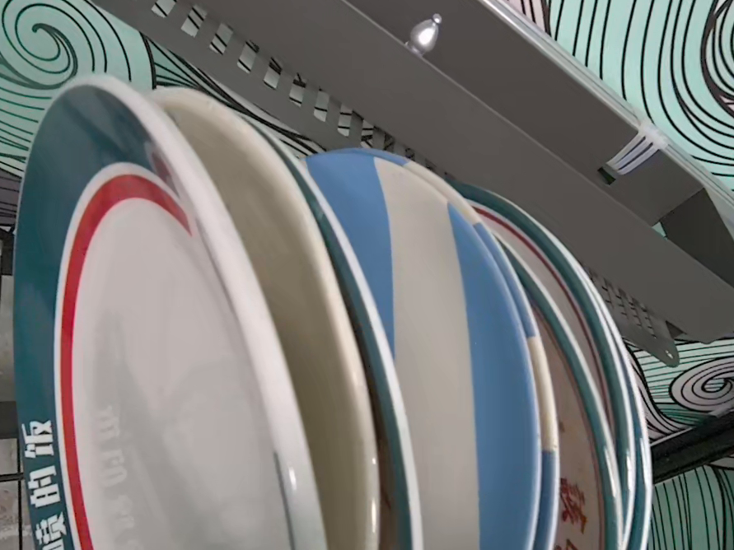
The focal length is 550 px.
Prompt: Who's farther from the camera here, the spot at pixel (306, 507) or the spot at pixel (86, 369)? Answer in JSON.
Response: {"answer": "spot at pixel (86, 369)"}

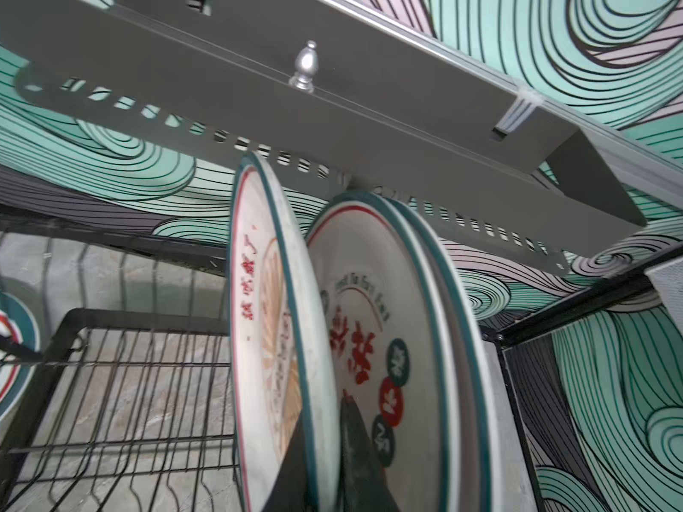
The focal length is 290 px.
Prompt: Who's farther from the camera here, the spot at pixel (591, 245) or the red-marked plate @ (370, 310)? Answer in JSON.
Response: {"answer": "spot at pixel (591, 245)"}

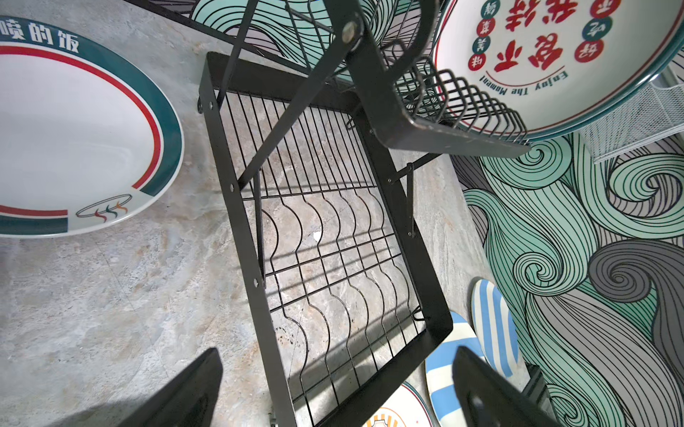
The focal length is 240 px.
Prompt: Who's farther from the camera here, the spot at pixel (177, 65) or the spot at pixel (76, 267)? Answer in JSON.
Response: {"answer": "spot at pixel (177, 65)"}

